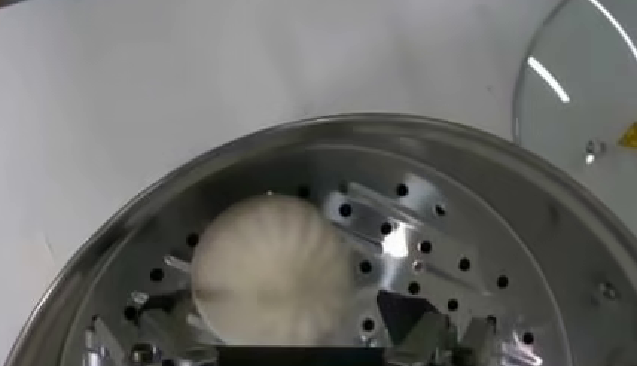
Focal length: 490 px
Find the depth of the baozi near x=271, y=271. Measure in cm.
20.7
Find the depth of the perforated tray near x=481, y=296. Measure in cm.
28.2
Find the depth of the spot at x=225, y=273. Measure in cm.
21.0
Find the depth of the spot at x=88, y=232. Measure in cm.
36.6
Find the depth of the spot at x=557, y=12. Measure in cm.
46.7
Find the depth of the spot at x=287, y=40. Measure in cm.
41.0
